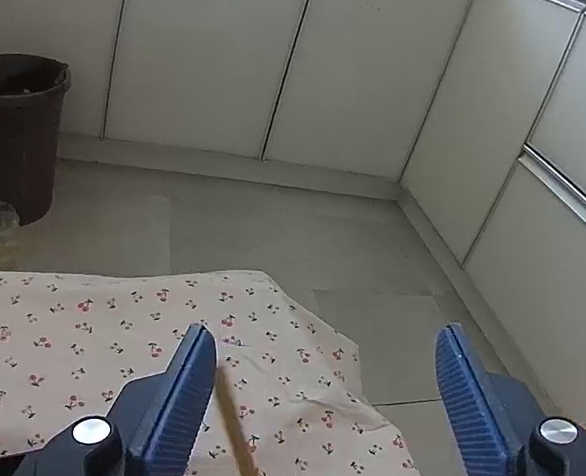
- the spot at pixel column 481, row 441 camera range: 0.081 m.
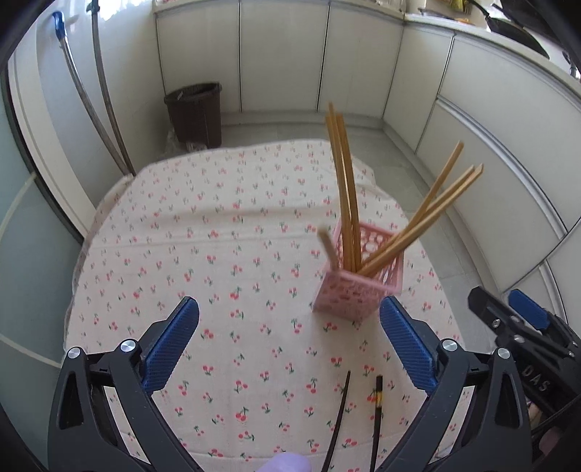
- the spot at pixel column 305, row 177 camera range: 0.420 m.
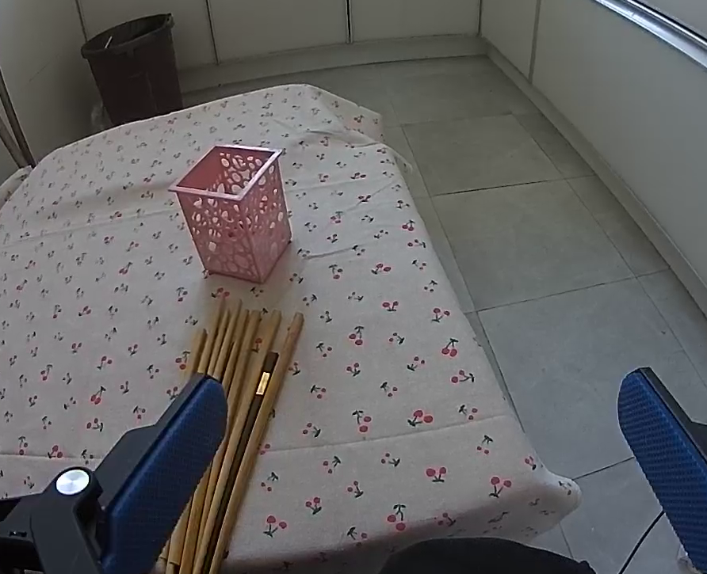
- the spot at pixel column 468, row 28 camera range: 1.321 m.
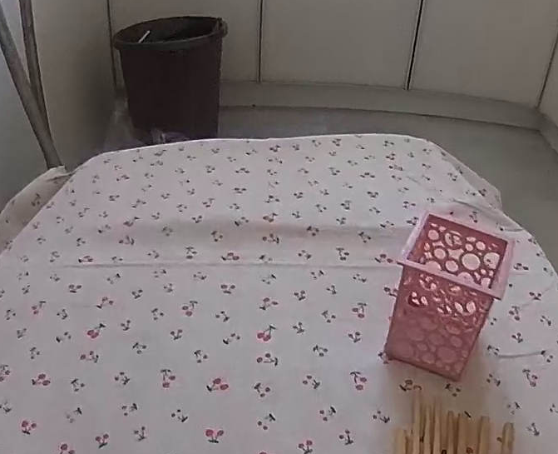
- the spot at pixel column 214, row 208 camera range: 0.560 m.
